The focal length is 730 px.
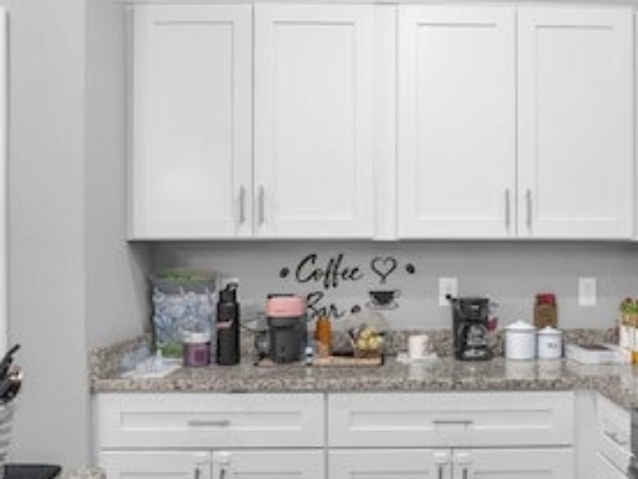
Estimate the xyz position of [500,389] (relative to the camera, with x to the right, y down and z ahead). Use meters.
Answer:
(0.64, 0.53, 2.51)

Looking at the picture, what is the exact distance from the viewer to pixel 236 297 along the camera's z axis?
3185 millimetres

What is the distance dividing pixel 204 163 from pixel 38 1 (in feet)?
2.59

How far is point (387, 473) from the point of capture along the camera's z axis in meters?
2.54

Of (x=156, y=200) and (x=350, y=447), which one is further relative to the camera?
(x=156, y=200)

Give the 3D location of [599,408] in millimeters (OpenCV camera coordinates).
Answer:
(957, 574, 2378)

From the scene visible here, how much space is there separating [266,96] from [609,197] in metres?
1.44

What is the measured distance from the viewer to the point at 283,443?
258 cm

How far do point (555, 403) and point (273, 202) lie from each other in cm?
134

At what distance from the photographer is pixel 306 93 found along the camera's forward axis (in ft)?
9.78

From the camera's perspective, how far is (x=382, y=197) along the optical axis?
117 inches

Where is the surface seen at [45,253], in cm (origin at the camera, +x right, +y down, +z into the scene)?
(-92, 5, 265)

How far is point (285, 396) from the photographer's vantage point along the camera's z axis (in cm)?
260

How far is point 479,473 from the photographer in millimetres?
2503

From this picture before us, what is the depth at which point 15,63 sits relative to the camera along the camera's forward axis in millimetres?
2675

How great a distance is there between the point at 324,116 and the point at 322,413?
1169 mm

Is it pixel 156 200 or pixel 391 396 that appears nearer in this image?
pixel 391 396

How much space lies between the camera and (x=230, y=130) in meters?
3.01

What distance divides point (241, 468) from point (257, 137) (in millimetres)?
1271

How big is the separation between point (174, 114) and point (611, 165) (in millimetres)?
1772
